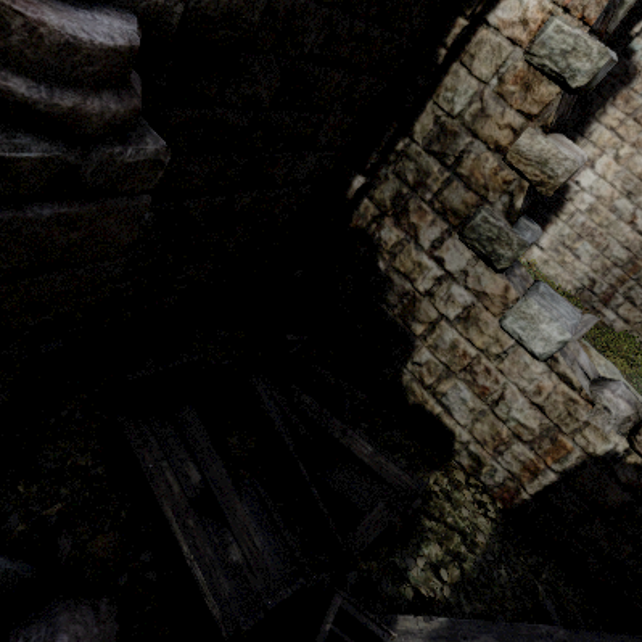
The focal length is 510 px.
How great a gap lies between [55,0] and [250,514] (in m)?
4.18

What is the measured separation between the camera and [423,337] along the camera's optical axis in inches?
268

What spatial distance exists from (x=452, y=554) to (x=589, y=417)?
217cm

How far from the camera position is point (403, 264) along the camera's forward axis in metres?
6.67

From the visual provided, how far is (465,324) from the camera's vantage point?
6446 mm

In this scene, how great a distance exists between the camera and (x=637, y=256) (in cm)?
1321

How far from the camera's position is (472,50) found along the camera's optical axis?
18.0 ft

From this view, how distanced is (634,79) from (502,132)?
30.7ft

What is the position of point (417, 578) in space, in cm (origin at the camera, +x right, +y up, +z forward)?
(99, -264, 558)

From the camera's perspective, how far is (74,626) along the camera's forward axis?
359 cm

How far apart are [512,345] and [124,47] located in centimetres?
532

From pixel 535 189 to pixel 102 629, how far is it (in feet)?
18.3

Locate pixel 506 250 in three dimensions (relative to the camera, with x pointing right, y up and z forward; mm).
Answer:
(2097, 831, 5846)

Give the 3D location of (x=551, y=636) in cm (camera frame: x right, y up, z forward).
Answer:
(232, -315, 552)

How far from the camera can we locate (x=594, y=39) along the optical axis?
15.9ft

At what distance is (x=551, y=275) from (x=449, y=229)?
31.8 feet

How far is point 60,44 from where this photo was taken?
6.39 ft

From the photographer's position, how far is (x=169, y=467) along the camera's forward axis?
480 centimetres
